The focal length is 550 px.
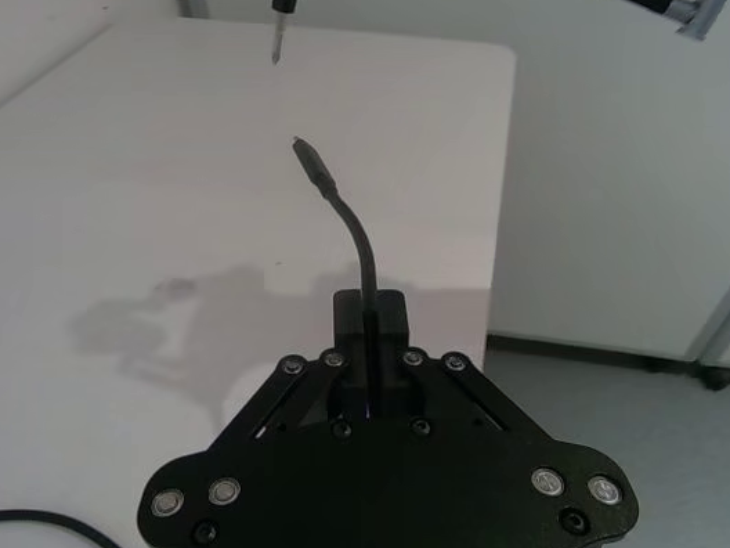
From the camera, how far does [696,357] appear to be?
1229 millimetres

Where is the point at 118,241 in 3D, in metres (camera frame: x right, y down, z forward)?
(-0.180, -0.024, 0.392)

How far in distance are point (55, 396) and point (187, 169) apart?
0.220 meters

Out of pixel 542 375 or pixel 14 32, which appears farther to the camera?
pixel 542 375

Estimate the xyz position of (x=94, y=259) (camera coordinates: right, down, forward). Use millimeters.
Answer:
(-190, -10, 378)

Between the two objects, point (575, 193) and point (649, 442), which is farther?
point (649, 442)

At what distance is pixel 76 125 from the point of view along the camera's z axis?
50.0 centimetres

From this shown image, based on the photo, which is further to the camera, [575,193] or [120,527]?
[575,193]

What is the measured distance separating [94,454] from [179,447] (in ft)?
0.142

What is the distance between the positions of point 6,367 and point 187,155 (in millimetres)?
227

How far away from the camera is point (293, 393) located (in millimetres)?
140

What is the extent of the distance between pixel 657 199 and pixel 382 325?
93.5 cm

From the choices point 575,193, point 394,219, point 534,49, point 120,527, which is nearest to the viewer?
point 120,527

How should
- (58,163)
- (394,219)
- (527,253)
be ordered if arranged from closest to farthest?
(394,219)
(58,163)
(527,253)

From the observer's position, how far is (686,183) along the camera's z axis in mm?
906

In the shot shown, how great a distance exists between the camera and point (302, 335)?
0.337m

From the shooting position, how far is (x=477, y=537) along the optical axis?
0.093 metres

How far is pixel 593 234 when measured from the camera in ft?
3.350

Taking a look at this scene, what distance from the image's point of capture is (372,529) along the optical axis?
94 mm

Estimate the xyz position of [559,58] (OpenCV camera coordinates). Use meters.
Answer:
(0.281, -0.311, 0.790)

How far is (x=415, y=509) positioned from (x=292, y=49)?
60.5cm

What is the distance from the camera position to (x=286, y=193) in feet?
1.424

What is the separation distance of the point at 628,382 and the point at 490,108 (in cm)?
98.6
